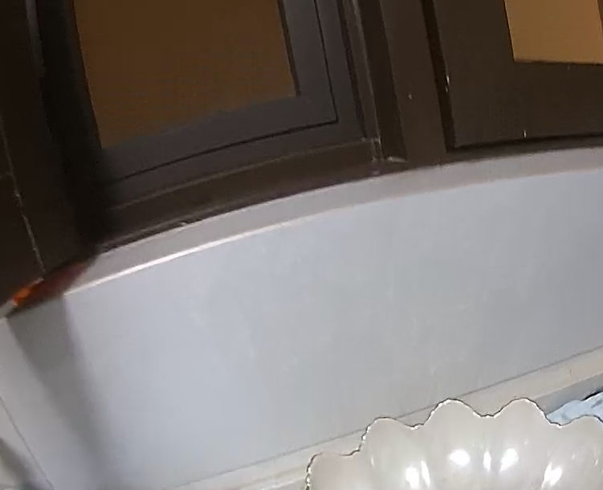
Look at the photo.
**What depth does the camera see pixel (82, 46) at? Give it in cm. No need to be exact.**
43 cm.

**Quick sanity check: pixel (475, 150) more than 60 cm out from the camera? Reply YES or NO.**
NO.

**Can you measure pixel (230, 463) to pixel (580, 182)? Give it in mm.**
383 mm.

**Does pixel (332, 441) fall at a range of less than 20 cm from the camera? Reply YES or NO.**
NO.

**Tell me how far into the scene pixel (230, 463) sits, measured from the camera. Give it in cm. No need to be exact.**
38 cm.

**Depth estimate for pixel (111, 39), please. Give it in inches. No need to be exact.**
17 in.

